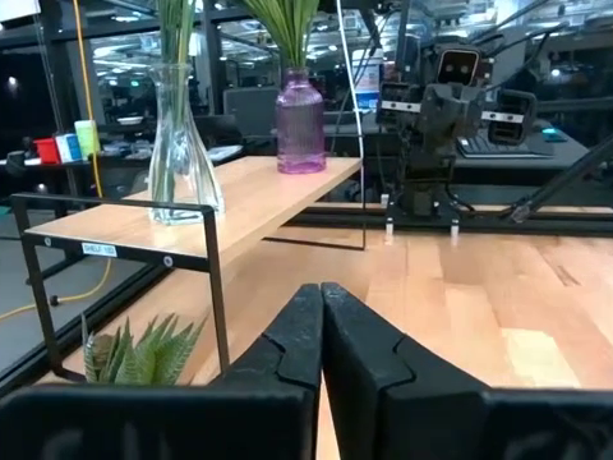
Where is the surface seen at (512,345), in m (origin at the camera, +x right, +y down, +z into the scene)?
(0.201, 0.113, 0.421)

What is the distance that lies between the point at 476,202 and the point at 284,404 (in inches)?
41.70

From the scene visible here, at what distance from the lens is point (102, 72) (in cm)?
339.1

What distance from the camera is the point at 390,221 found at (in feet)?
2.446

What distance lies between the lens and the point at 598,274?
56.7 centimetres

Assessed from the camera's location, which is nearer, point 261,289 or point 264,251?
point 261,289

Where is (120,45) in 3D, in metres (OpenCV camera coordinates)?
(-1.556, -1.547, 3.331)

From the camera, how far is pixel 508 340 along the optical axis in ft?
1.404

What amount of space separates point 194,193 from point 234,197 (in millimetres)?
83

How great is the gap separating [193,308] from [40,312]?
17.5 centimetres

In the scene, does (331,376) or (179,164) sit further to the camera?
(179,164)

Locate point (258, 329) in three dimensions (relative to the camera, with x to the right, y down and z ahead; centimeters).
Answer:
(-5.4, 11.0, 45.7)

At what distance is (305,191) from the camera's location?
43.9cm

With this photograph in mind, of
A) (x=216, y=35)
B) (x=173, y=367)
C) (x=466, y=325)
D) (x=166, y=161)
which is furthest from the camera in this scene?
(x=216, y=35)

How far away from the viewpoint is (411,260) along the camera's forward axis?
24.80 inches

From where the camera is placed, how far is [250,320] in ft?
1.559

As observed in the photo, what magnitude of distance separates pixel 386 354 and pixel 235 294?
48.3cm

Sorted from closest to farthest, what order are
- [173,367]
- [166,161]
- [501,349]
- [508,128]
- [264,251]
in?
[173,367] < [166,161] < [501,349] < [508,128] < [264,251]

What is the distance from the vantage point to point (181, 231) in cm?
32.3

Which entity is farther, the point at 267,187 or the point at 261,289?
the point at 261,289

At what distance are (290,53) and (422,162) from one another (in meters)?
0.303

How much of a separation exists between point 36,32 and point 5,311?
8.161 ft

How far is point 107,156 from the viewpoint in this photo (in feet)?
7.279
